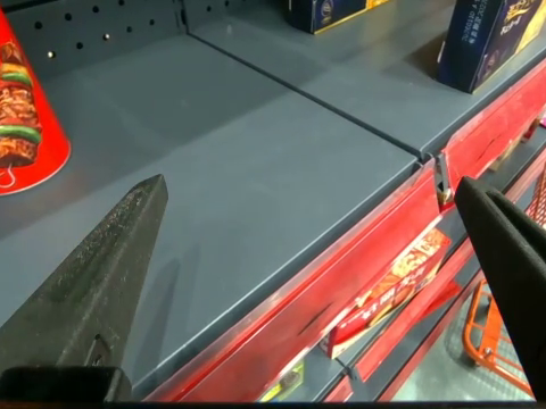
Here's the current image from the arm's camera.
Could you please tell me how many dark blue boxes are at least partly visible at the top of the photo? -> Two
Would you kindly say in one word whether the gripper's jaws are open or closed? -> Open
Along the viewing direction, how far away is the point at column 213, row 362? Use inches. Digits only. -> 6.3
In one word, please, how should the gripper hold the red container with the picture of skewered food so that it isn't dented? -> Gently
